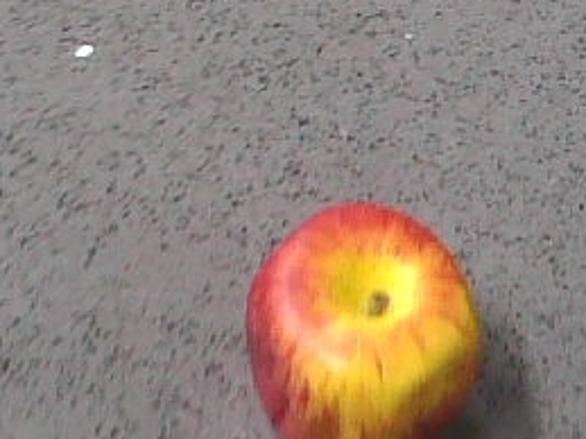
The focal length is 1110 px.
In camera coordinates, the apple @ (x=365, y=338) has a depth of 13 inches.
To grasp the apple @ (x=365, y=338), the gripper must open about 3 inches.
